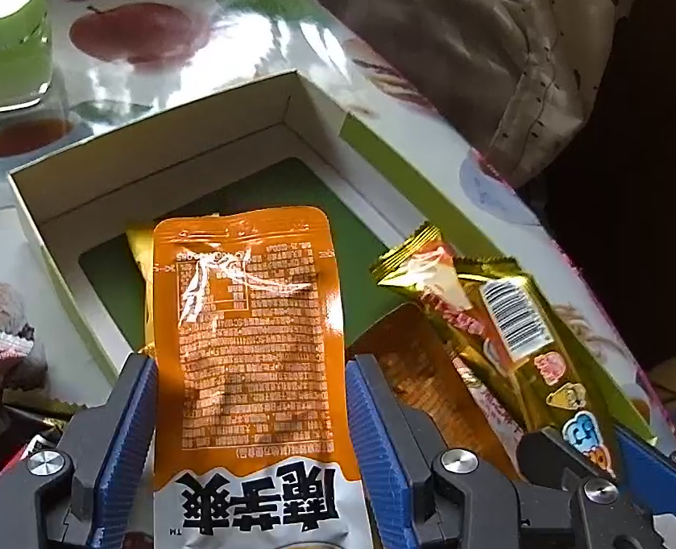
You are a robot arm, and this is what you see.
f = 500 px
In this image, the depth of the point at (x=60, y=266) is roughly 17.2 centimetres.
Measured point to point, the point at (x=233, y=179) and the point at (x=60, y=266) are 8.8 centimetres apart.
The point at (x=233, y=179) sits 22.2 centimetres from the camera.
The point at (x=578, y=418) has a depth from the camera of 14.6 centimetres.
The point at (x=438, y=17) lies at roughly 51.5 centimetres from the camera.
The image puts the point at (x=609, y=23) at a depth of 48.6 centimetres.
